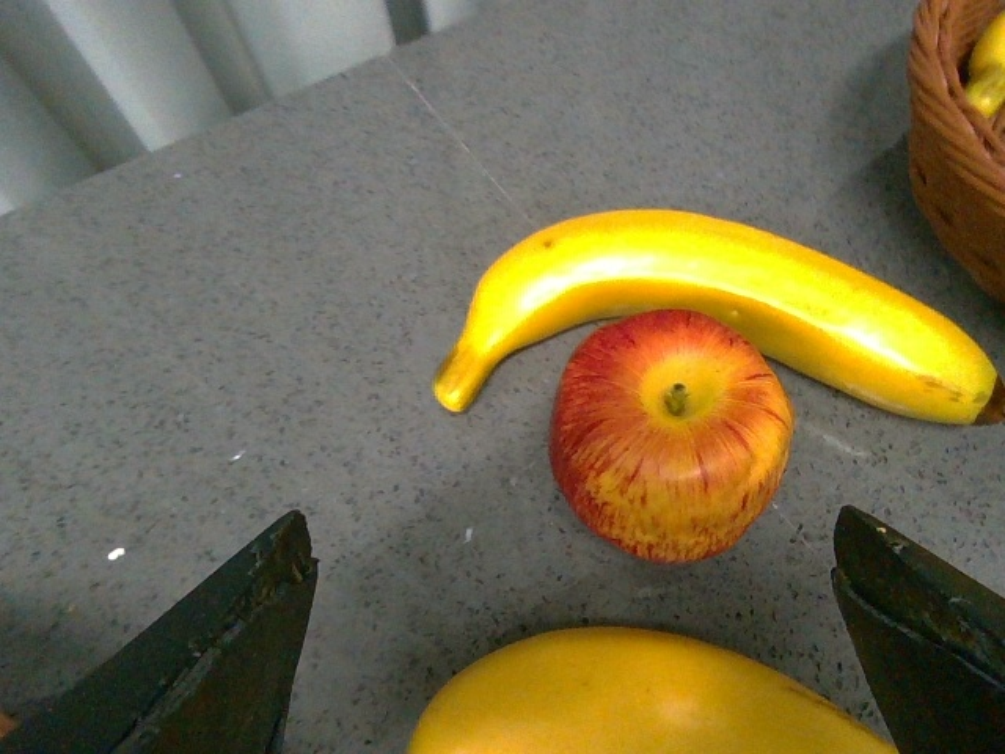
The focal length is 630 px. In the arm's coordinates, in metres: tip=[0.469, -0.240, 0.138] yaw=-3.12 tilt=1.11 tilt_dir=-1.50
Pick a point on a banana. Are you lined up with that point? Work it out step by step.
Banana: pixel (818, 314)
Where the gripper would land if lowered straight down: (557, 630)
Error right in the image ≈ 0.092 m
Error up in the image ≈ 0.100 m
Image right, in the arm's axes = (cos(yaw), sin(yaw)) = (cos(-3.12), sin(-3.12)) = (-1.000, -0.022)
Image up, in the arm's axes = (-sin(yaw), cos(yaw)) = (0.022, -1.000)
Move = error right × image right + error up × image up = 0.092 × (-1.000, -0.022) + 0.100 × (0.022, -1.000) = (-0.090, -0.102) m
New position = tip + move = (0.469, -0.240) + (-0.090, -0.102) = (0.379, -0.342) m
Distance to move = √((-0.090)² + (-0.102)²) = 0.136 m
Lined up (within 0.02 m)? 0.136 ≥ 0.02, so no
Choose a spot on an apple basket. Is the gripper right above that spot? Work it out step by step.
Apple basket: pixel (953, 145)
Where the gripper would land if lowered straight down: (557, 630)
Error right in the image ≈ 0.139 m
Error up in the image ≈ 0.148 m
Image right, in the arm's axes = (cos(yaw), sin(yaw)) = (cos(-3.12), sin(-3.12)) = (-1.000, -0.022)
Image up, in the arm's axes = (-sin(yaw), cos(yaw)) = (0.022, -1.000)
Move = error right × image right + error up × image up = 0.139 × (-1.000, -0.022) + 0.148 × (0.022, -1.000) = (-0.136, -0.151) m
New position = tip + move = (0.469, -0.240) + (-0.136, -0.151) = (0.333, -0.391) m
Distance to move = √((-0.136)² + (-0.151)²) = 0.203 m
Lined up (within 0.02 m)? 0.203 ≥ 0.02, so no
